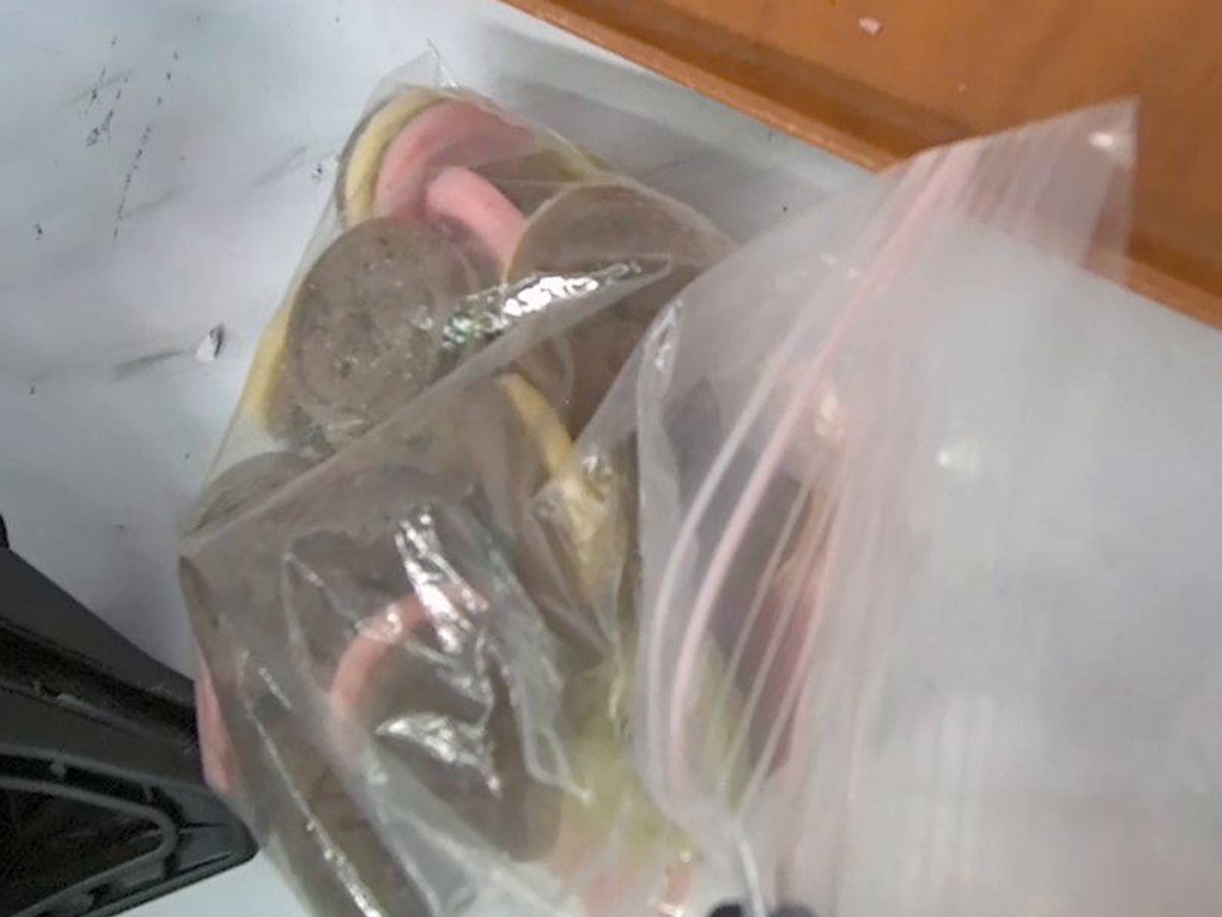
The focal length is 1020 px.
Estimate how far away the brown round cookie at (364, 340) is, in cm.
13.5
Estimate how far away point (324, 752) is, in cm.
13.6
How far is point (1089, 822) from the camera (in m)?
0.129
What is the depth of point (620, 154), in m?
0.172
